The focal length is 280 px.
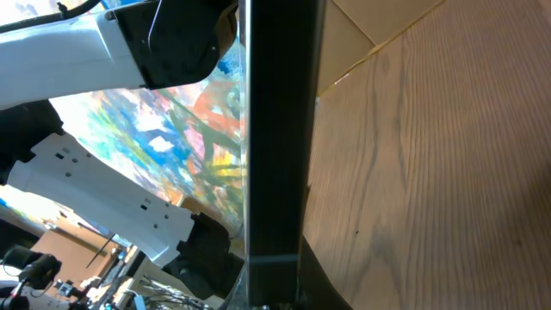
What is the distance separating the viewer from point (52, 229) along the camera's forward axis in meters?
3.568

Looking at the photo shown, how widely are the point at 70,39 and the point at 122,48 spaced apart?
0.129ft

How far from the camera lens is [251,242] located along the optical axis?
0.056 m

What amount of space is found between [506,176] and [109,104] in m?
1.350

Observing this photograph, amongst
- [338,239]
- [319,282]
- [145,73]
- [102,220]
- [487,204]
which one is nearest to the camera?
[319,282]

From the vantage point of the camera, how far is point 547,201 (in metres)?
0.219

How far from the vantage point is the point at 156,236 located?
1.101ft

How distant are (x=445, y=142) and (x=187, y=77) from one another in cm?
30.7

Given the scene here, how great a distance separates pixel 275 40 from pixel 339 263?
0.368 m

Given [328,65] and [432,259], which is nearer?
[432,259]

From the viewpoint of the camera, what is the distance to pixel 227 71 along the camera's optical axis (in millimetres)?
882

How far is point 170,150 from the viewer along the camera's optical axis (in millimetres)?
1331

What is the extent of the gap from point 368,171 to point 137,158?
1.380 meters

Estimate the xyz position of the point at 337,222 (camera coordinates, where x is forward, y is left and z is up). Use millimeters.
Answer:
(410, -96, -101)

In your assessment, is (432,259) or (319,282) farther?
(432,259)

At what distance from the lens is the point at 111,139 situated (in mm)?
1430

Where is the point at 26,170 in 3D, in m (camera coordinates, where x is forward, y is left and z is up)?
(0.277, 0.247, -0.016)

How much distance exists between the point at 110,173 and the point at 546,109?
46.5 centimetres

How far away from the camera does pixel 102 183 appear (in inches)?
12.64

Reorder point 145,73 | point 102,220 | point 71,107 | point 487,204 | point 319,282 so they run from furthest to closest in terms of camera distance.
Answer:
point 71,107, point 102,220, point 487,204, point 145,73, point 319,282

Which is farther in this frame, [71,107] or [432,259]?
[71,107]

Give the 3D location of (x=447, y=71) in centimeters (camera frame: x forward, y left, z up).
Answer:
(41.2, -26.0, 12.3)

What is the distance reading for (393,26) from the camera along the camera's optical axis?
62.0cm
